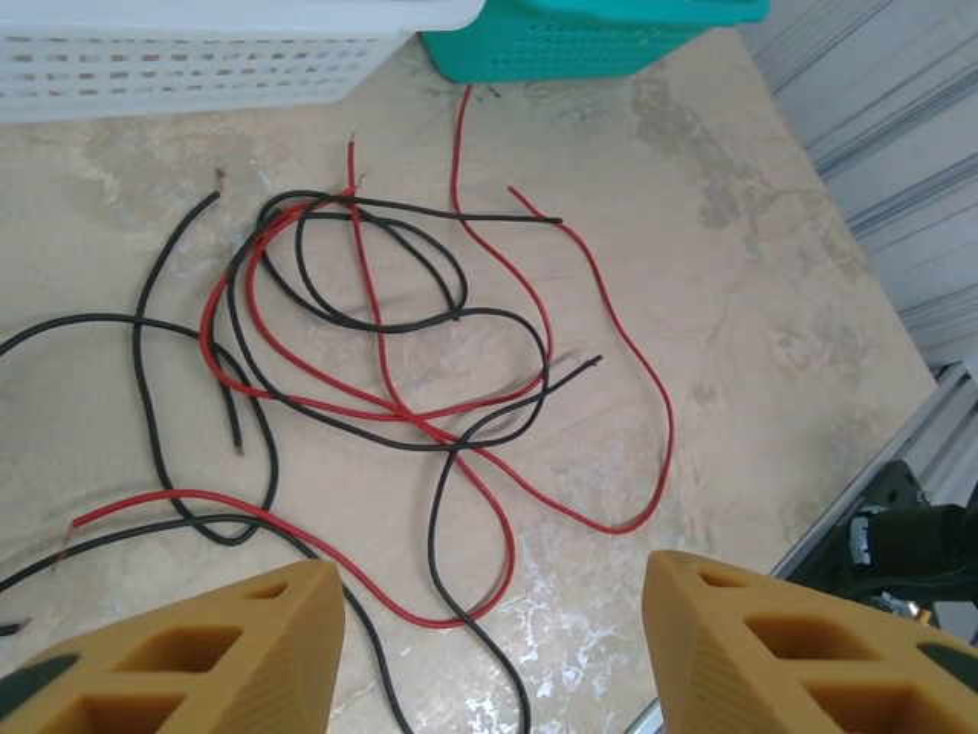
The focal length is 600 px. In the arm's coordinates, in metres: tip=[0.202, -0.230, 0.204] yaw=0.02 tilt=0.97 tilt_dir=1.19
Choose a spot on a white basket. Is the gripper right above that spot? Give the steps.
White basket: at (89, 57)
Going straight down, the gripper lands at: (264, 602)
Gap right in the picture ≈ -0.102 m
Gap up in the picture ≈ 0.184 m
Picture right, in the arm's axes = (cos(yaw), sin(yaw)) = (cos(0.02), sin(0.02)) = (1.000, 0.020)
Picture up, in the arm's axes = (-sin(yaw), cos(yaw)) = (-0.020, 1.000)
Move = gap right · picture right + gap up · picture up = -0.102 · (1.000, 0.020) + 0.184 · (-0.020, 1.000) = (-0.106, 0.182) m
New position = tip + move = (0.202, -0.230) + (-0.106, 0.182) = (0.096, -0.048) m
Distance to move = √((-0.106)² + 0.182²) = 0.211 m
Lined up (within 0.02 m)? 0.211 ≥ 0.02, so no
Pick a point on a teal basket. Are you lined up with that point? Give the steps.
Teal basket: at (521, 38)
Going straight down, the gripper lands at: (264, 602)
Gap right in the picture ≈ 0.085 m
Gap up in the picture ≈ 0.301 m
Picture right, in the arm's axes = (cos(yaw), sin(yaw)) = (cos(0.02), sin(0.02)) = (1.000, 0.020)
Picture up, in the arm's axes = (-sin(yaw), cos(yaw)) = (-0.020, 1.000)
Move = gap right · picture right + gap up · picture up = 0.085 · (1.000, 0.020) + 0.301 · (-0.020, 1.000) = (0.079, 0.303) m
New position = tip + move = (0.202, -0.230) + (0.079, 0.303) = (0.281, 0.073) m
Distance to move = √(0.079² + 0.303²) = 0.313 m
Lined up (within 0.02 m)? 0.313 ≥ 0.02, so no
